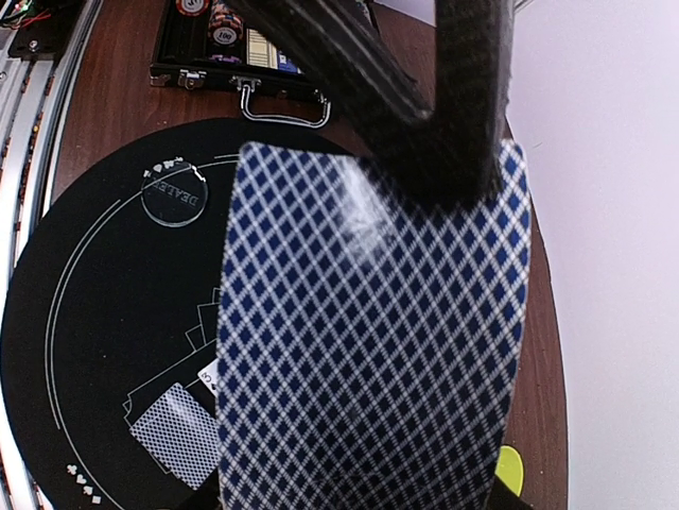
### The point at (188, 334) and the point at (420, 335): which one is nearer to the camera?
Checking the point at (188, 334) against the point at (420, 335), the one with less depth is the point at (420, 335).

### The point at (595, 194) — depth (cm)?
As far as I can tell, the point at (595, 194) is 50.1 centimeters from the camera.

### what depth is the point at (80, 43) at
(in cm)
Looking through the camera, the point at (80, 43) is about 27.6 centimeters away.

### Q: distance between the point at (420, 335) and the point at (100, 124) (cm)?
distance from the point at (420, 335) to the point at (100, 124) is roughly 35.4 centimeters

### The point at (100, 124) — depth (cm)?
The estimated depth of the point at (100, 124) from the camera is 27.6 centimeters.

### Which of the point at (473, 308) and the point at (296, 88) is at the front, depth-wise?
Between the point at (473, 308) and the point at (296, 88), the one that comes first in depth is the point at (473, 308).

